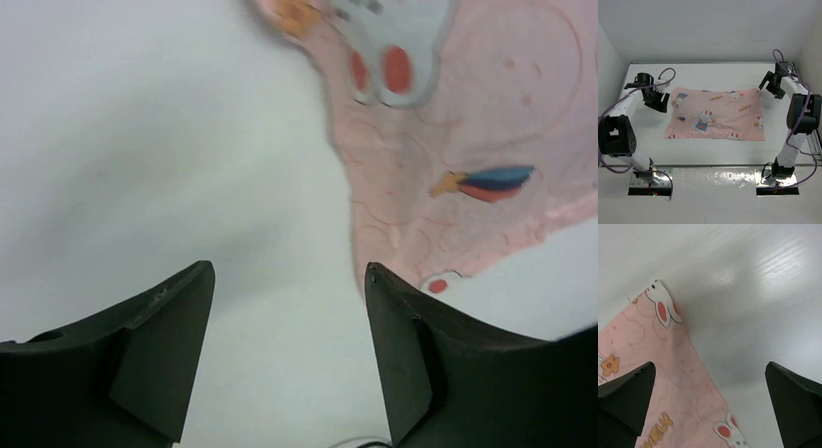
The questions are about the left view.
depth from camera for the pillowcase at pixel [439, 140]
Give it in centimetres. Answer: 19.5 centimetres
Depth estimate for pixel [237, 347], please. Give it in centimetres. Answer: 28.4 centimetres
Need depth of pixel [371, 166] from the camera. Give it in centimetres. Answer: 23.1 centimetres
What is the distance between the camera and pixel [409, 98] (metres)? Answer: 0.187 metres
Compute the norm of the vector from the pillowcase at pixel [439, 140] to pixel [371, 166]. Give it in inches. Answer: 1.9 inches
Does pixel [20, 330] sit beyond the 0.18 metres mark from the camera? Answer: Yes
